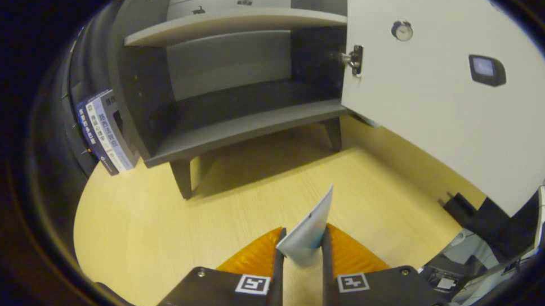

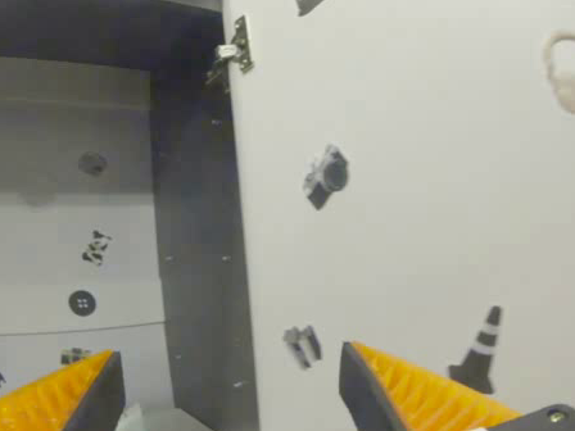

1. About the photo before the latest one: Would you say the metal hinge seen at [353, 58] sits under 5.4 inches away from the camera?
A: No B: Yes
A
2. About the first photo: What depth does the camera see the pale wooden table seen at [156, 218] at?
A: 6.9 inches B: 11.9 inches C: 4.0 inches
B
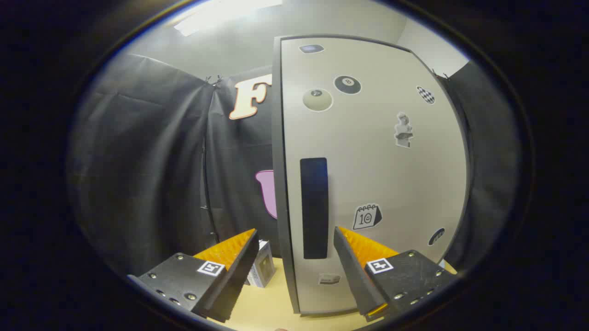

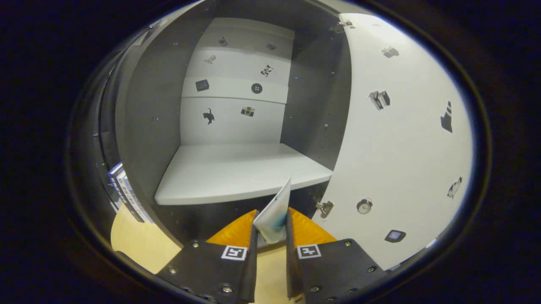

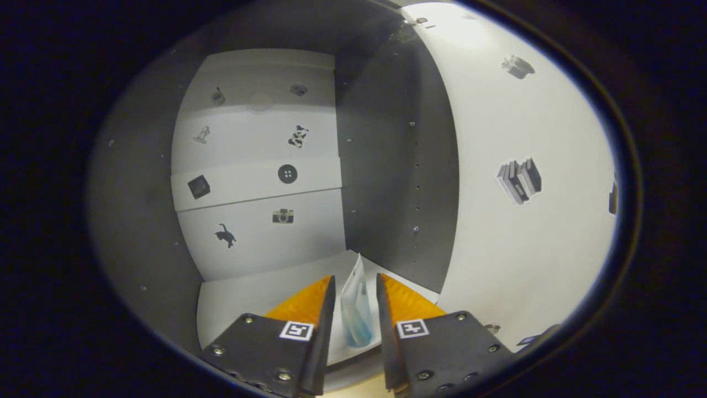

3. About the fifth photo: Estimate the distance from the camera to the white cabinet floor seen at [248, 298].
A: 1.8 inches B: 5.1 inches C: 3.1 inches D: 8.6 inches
D
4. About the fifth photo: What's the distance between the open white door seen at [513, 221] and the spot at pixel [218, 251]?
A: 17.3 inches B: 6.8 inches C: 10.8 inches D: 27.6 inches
A
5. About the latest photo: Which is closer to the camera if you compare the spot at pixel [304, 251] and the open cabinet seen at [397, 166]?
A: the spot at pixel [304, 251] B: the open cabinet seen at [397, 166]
B
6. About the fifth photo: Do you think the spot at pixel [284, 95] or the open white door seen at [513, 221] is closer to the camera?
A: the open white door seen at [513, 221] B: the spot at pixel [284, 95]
A
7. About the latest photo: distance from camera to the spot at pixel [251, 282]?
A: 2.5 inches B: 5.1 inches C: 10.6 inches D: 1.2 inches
C
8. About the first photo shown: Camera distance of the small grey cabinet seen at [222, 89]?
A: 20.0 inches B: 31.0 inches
A
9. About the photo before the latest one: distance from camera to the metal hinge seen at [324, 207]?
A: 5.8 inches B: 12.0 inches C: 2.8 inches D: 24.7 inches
B
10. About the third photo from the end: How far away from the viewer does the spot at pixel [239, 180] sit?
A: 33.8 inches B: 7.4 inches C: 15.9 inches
A
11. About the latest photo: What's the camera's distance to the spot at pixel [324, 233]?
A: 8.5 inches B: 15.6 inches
B
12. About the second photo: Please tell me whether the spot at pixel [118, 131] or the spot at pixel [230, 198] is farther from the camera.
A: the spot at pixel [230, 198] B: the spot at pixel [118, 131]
B
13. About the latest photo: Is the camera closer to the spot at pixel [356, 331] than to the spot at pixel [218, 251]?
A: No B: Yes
B
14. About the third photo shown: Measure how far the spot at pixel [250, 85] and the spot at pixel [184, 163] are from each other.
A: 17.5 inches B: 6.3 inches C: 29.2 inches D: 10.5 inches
C
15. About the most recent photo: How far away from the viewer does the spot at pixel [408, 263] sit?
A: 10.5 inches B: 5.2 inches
A
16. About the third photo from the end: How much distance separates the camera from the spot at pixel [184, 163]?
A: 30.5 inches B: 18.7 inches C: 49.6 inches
A
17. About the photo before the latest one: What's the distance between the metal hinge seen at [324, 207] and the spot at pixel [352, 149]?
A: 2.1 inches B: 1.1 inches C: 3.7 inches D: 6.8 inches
D
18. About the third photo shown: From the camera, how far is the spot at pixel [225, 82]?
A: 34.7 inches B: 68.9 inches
A
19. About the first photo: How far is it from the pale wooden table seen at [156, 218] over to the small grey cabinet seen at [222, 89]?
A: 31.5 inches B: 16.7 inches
B
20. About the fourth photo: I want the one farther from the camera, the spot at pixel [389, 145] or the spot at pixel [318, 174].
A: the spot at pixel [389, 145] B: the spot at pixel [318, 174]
B
